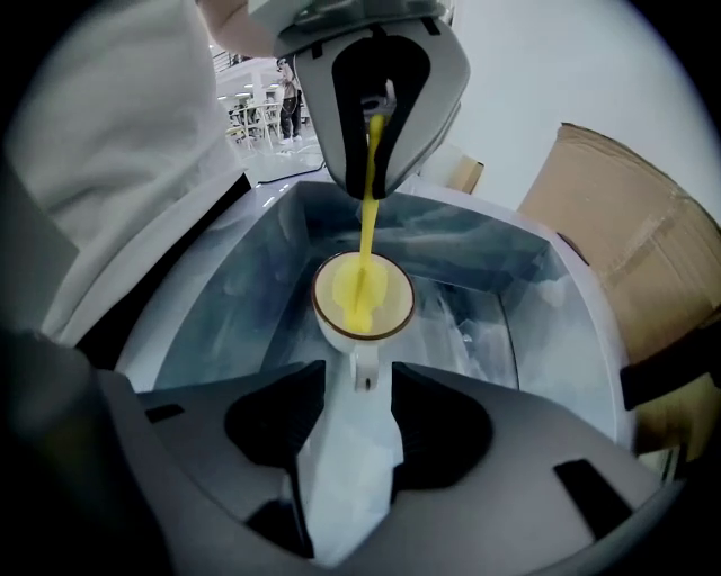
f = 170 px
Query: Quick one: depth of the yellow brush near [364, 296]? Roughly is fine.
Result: Looks like 0.11 m.
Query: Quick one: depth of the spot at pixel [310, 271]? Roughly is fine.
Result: Looks like 0.24 m.
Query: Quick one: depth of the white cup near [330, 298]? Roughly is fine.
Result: Looks like 0.11 m.
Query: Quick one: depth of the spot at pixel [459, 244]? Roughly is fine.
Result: Looks like 0.20 m.
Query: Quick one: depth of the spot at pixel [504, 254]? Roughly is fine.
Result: Looks like 0.19 m.
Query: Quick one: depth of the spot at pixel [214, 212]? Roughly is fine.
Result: Looks like 0.12 m.
